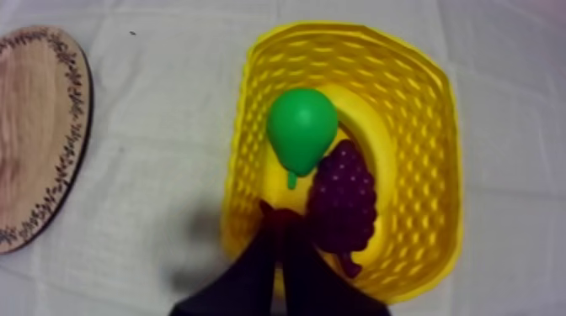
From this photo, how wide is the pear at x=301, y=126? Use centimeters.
6.2 centimeters
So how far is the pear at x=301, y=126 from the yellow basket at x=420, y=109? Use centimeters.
11.8 centimeters
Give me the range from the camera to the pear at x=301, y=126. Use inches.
10.8 inches
